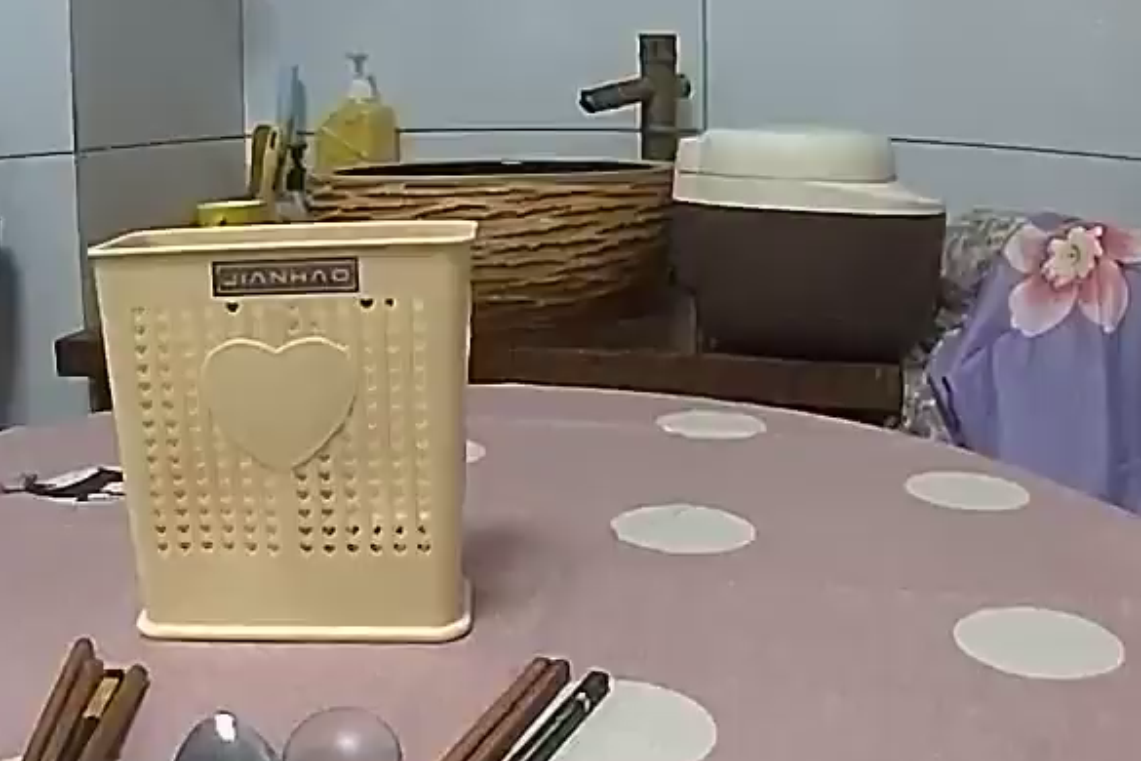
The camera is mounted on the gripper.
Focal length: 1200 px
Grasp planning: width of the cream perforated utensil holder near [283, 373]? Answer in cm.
12.9
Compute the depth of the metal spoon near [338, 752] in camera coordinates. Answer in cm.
35.8
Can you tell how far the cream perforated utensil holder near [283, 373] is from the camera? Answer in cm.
42.9
